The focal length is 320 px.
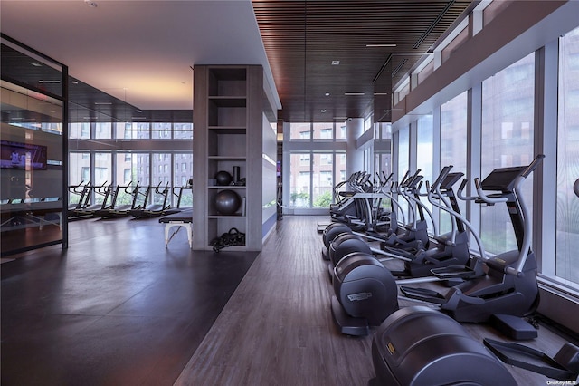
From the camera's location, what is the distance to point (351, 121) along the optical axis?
12641 mm

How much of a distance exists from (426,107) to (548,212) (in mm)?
3750

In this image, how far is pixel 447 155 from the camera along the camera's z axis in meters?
6.19

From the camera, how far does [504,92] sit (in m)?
4.40

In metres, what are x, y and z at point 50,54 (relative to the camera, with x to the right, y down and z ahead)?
(-3.87, -2.23, 5.21)

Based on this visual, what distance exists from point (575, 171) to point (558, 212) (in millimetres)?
454

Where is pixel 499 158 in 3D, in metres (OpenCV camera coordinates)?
(2.93, -0.48, 4.49)

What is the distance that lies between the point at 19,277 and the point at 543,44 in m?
6.59

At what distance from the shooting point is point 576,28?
10.3 ft

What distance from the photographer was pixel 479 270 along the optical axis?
3303mm

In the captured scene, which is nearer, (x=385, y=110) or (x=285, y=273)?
(x=285, y=273)

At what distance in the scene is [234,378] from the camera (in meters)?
1.93

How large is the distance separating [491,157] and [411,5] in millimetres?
2468

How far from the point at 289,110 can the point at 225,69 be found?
18.0ft

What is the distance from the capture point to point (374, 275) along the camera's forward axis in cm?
247

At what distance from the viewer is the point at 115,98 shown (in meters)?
8.06

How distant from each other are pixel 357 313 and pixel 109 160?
1100 centimetres

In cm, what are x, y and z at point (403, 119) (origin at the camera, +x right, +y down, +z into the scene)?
(270, -174, 761)

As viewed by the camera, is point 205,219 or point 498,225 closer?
point 498,225

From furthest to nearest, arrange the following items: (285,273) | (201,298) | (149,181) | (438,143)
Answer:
(149,181)
(438,143)
(285,273)
(201,298)

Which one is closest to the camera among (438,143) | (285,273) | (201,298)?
(201,298)

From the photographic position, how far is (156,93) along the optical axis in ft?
24.6

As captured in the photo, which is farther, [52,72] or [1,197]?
[52,72]
